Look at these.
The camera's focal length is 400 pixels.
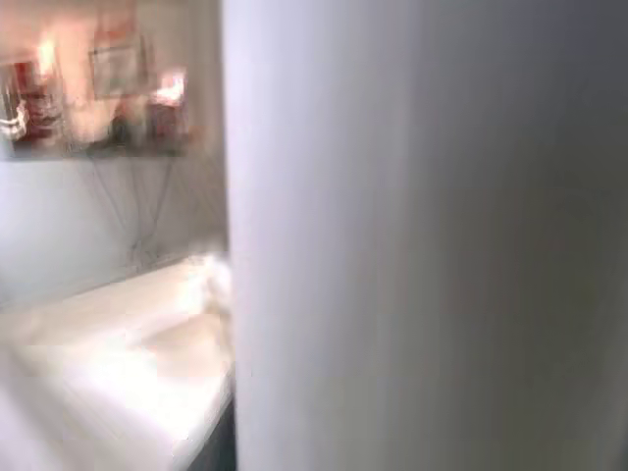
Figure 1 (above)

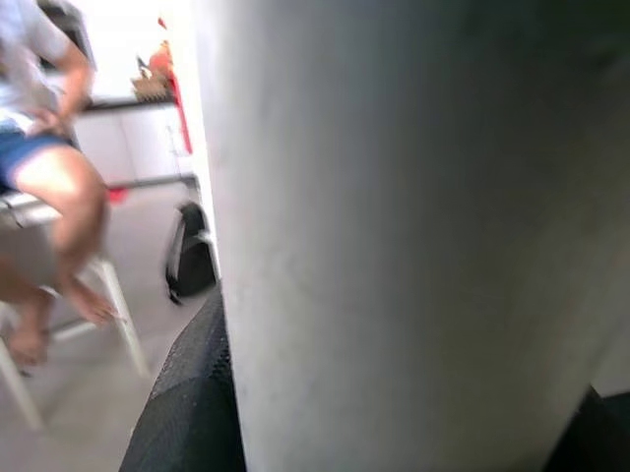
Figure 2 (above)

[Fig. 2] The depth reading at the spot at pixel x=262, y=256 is 56 millimetres.
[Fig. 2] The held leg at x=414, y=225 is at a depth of 49 millimetres.
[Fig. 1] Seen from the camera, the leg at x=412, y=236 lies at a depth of 49 millimetres.
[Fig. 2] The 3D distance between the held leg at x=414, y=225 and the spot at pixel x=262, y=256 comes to 21 millimetres.
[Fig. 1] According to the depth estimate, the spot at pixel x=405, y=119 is 46 millimetres from the camera.
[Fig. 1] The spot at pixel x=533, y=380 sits 54 millimetres from the camera.
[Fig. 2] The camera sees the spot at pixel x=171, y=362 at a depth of 69 millimetres.
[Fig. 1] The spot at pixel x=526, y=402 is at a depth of 54 millimetres.
